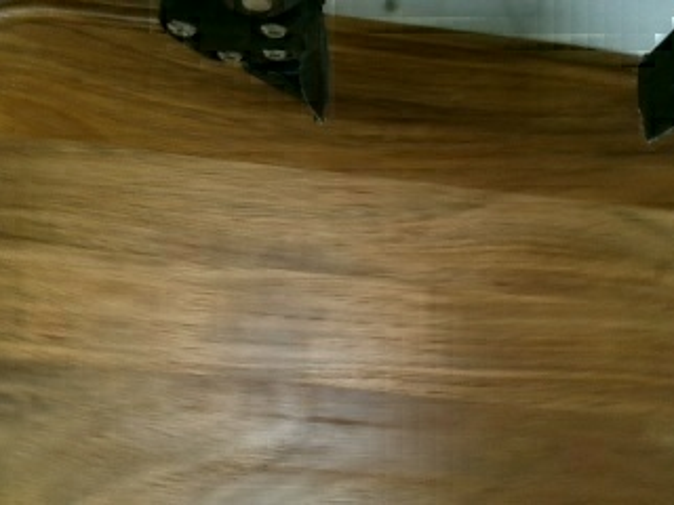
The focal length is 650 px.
### Please determine how far apart point <382, 196> and point <538, 322> are.
A: 24mm B: 155mm C: 83mm D: 45mm
C

### Compute the depth of point <182, 64> in camera coordinates.
A: 265mm B: 133mm C: 528mm
A

### need distance point <182, 64> to point <521, 160>
A: 102mm B: 146mm
B

### What is the distance between point <272, 211> and point <361, 301>, measured point to point?
A: 52mm B: 104mm C: 425mm D: 210mm
A

### What's the range from the camera to point <382, 196>?
A: 267mm B: 477mm
A

### please estimate depth for point <538, 322>
A: 146mm B: 497mm C: 269mm
C

### I'd like the distance from the camera to point <272, 211>.
A: 141mm B: 264mm
B

### Estimate the camera's range to point <479, 129>.
A: 516mm B: 272mm
B

